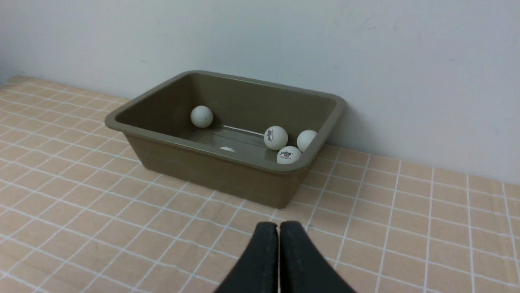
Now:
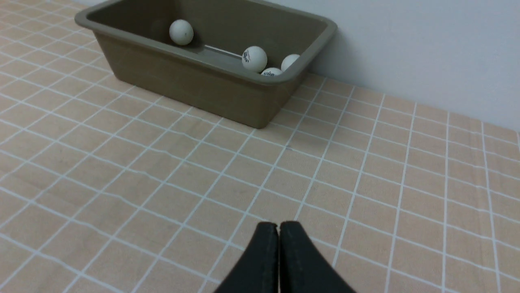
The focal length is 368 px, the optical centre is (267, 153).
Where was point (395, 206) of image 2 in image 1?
[422, 286]
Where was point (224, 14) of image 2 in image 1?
[240, 97]
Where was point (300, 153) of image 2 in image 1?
[322, 232]
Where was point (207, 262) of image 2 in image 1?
out of view
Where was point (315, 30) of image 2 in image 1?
[326, 108]
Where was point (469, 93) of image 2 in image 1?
[484, 156]
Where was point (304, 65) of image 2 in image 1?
[319, 147]
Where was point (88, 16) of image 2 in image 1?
[116, 118]
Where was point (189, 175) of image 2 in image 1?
[216, 265]
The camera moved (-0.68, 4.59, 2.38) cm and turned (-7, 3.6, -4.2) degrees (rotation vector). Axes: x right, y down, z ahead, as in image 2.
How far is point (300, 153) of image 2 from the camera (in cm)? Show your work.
Same point in image 1: (322, 232)
Lens distortion: small
Without the rotation = (322, 232) rotated by (7, -3.6, 4.2) degrees = (294, 188)
Shift in y = 188 - 153 = 35 px
Pixels from centre = 188 - 153 = 35 px
Depth = (focal length × move down - pixels from centre × move ahead) / shift = (368 × 4.59 - 35 × 2.38) / 35 = (1689.12 - 83.3) / 35 = 1605.82 / 35 = 45.9 cm
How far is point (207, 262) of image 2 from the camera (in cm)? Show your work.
Same point in image 1: out of view, so can't triangulate
Estimated depth ≈ 32.7 cm
